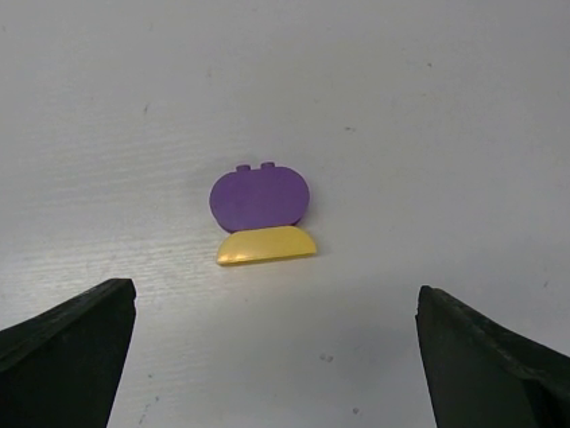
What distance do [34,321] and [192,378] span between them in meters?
0.26

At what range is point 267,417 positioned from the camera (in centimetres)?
34.7

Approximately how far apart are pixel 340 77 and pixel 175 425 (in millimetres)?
266

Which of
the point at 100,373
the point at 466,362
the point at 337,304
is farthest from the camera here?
the point at 337,304

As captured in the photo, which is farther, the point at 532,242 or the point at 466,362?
the point at 532,242

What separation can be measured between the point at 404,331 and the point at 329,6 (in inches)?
9.47

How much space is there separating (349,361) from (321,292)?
0.05 metres

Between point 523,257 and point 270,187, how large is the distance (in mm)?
188

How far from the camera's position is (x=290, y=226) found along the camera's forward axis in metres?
0.34

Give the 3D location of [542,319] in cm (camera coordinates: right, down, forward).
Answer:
(18.2, 7.5, 36.6)

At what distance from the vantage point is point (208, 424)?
0.34m

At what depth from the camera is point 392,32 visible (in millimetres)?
391

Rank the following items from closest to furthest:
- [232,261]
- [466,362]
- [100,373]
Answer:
[466,362] → [100,373] → [232,261]

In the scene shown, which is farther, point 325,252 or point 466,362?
point 325,252

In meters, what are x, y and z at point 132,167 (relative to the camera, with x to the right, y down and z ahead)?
(-0.104, -0.032, 0.367)

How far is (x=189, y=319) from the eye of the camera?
0.35 meters

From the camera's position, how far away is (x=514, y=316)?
1.199ft

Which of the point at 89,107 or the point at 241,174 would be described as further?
the point at 89,107

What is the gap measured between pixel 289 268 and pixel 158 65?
170 mm

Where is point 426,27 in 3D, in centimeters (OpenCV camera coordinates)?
(10.5, -13.8, 39.4)

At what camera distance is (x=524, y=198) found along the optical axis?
0.38m

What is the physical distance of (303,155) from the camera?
37.4 centimetres

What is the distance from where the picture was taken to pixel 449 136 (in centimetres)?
38.2
